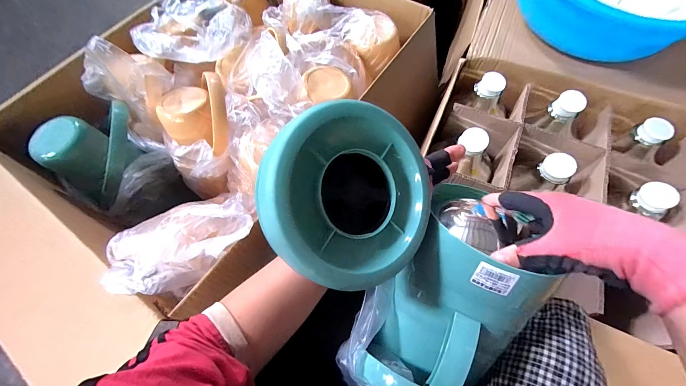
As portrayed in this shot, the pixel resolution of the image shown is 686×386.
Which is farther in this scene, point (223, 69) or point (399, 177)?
point (223, 69)

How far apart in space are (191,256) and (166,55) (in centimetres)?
36.9

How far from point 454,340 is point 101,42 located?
0.591 meters

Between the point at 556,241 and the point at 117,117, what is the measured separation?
64.5 centimetres

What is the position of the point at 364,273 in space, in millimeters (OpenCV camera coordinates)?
(17, 64, 231)

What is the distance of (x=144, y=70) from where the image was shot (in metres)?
0.476

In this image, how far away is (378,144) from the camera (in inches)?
9.96

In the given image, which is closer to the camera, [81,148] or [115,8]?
[81,148]

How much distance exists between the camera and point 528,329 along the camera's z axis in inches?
13.71

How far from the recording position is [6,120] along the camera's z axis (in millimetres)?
512

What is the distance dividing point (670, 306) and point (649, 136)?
0.501m

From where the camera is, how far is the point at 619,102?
1.854ft

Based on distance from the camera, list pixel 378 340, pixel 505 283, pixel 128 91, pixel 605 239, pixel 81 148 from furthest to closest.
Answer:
pixel 81 148 → pixel 128 91 → pixel 378 340 → pixel 505 283 → pixel 605 239

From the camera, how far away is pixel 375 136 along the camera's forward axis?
251 millimetres

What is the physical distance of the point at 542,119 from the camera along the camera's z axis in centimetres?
57.1

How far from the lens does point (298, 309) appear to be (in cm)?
30.3

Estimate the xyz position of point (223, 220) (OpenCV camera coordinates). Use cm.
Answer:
(-15.7, 3.6, 38.3)

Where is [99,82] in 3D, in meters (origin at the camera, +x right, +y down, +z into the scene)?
(-0.418, -0.190, 0.498)

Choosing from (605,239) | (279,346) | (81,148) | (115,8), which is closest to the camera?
(605,239)

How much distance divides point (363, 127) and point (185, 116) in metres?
0.410

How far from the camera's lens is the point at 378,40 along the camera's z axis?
0.548m

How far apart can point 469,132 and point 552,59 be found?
0.300 meters

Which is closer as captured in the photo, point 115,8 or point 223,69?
point 223,69
